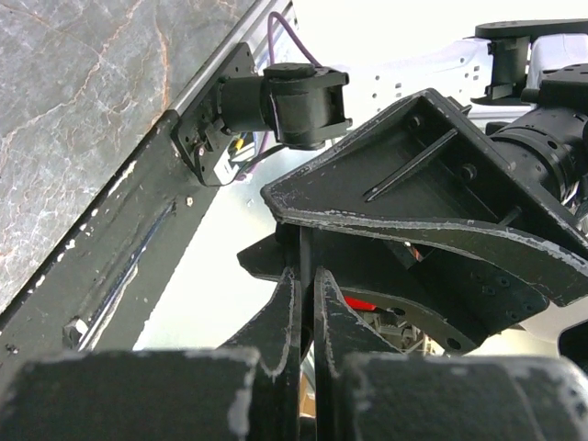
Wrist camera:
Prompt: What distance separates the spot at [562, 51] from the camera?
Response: 14.0 inches

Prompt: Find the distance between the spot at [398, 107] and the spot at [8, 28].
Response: 10.0 inches

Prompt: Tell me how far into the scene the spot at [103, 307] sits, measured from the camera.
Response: 13.1 inches

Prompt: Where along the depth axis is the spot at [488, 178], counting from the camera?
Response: 5.9 inches

